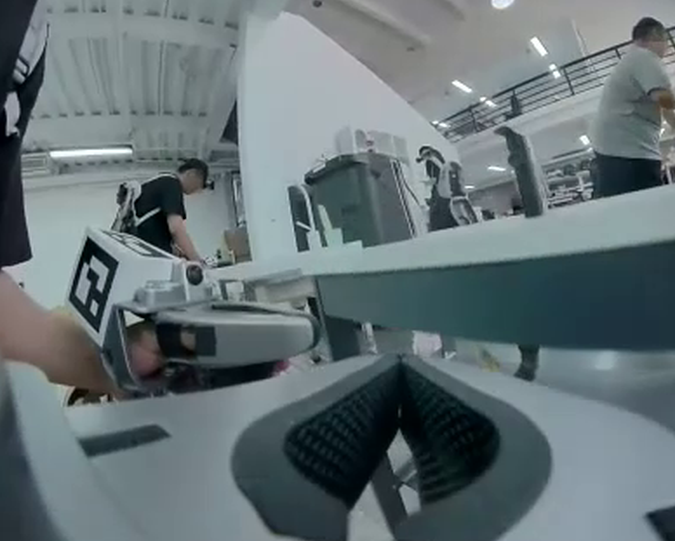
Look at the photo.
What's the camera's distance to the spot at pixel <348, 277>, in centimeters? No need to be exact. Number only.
40
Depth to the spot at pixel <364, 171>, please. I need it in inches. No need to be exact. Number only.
58
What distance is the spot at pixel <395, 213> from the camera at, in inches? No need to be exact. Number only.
63
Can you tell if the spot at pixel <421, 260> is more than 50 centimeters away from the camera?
No
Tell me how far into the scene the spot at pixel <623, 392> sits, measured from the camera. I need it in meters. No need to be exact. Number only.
0.29
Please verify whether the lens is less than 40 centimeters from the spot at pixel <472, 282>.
Yes
